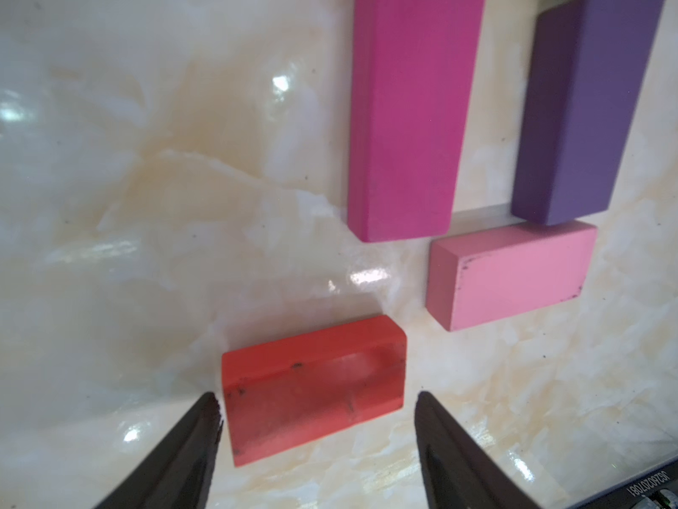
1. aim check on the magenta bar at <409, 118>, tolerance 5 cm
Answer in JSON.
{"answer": false}
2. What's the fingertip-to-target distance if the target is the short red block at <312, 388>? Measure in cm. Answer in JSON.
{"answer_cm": 1.0}
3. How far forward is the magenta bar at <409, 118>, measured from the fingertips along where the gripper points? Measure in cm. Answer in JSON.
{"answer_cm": 1.4}
